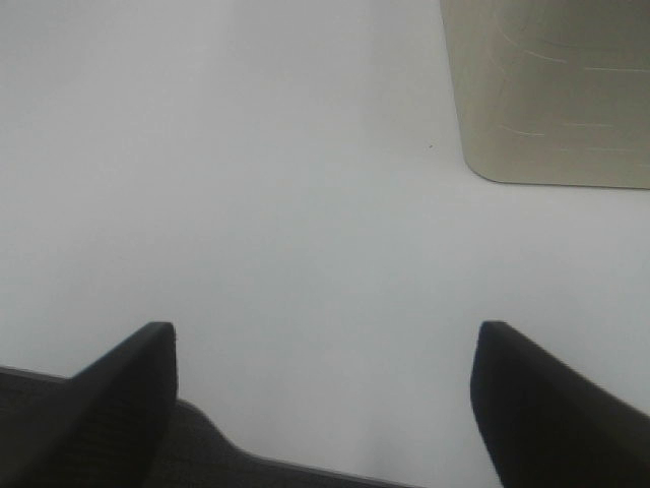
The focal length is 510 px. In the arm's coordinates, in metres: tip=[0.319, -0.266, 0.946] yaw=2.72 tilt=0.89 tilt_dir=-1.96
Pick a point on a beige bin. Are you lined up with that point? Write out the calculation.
Beige bin: at (554, 97)
Going straight down, the gripper lands at: (329, 457)
Error right in the image ≈ 0.153 m
Error up in the image ≈ 0.211 m
Image right, in the arm's axes = (cos(yaw), sin(yaw)) = (cos(2.72), sin(2.72)) = (-0.912, 0.409)
Image up, in the arm's axes = (-sin(yaw), cos(yaw)) = (-0.409, -0.912)
Move = error right × image right + error up × image up = 0.153 × (-0.912, 0.409) + 0.211 × (-0.409, -0.912) = (-0.226, -0.130) m
Target = tip + move = (0.319, -0.266) + (-0.226, -0.130) = (0.093, -0.396) m
Distance to move = √((-0.226)² + (-0.130)²) = 0.261 m
Lined up (within 0.02 m)? 0.261 ≥ 0.02, so no
